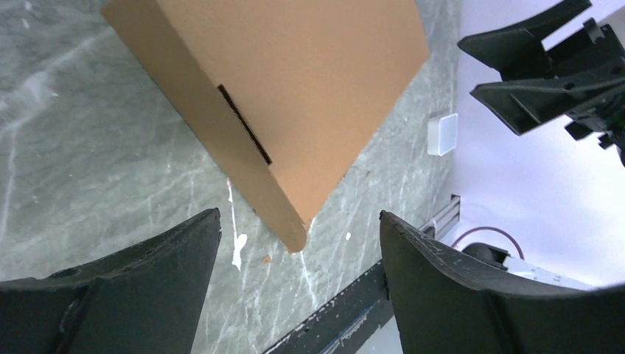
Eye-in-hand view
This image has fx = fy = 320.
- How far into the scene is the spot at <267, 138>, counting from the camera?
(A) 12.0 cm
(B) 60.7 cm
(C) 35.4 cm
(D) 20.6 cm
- (D) 20.6 cm
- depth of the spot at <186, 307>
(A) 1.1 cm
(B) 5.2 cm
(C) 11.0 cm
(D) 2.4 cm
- (C) 11.0 cm
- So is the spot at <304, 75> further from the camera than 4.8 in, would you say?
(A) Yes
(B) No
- (A) Yes
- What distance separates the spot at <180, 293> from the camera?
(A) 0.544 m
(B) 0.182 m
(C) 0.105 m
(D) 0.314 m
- (C) 0.105 m
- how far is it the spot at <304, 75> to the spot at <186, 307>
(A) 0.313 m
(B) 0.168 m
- (B) 0.168 m
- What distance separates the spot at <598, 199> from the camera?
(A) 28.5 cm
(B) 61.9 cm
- (B) 61.9 cm
